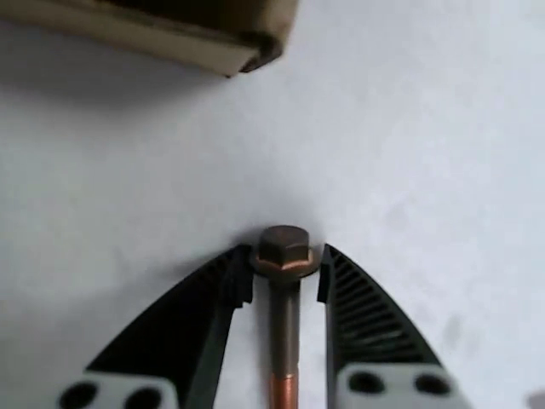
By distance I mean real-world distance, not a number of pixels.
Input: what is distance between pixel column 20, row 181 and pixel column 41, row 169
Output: 0.6 centimeters
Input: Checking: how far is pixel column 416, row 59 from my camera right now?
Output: 11.2 centimeters
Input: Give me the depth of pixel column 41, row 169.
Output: 10.2 centimeters
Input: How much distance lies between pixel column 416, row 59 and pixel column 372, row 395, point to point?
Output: 9.0 centimeters
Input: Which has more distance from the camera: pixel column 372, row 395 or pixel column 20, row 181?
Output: pixel column 20, row 181
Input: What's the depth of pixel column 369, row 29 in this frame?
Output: 10.8 centimeters
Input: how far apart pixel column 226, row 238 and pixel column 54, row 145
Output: 5.2 centimeters
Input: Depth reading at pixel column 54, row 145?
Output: 10.1 centimeters
